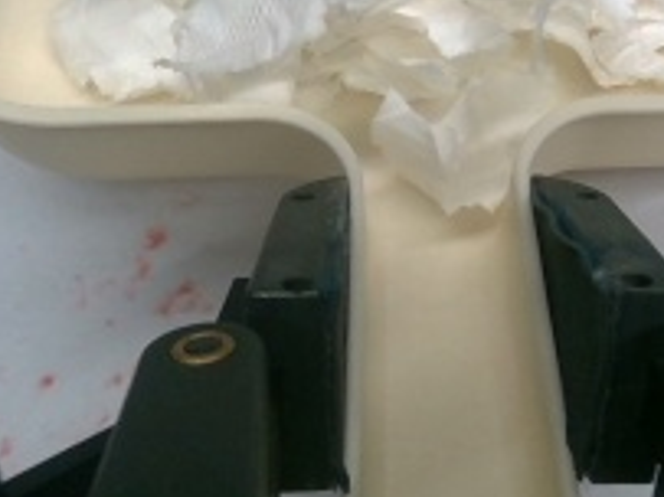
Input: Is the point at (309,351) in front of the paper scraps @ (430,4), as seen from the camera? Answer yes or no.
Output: yes
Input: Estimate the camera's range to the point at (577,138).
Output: Estimated at 10.0cm.
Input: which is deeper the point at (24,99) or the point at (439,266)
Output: The point at (24,99) is more distant.
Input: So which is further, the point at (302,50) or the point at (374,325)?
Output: It's the point at (302,50).
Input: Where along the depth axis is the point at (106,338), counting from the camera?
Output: Roughly 14.4cm.
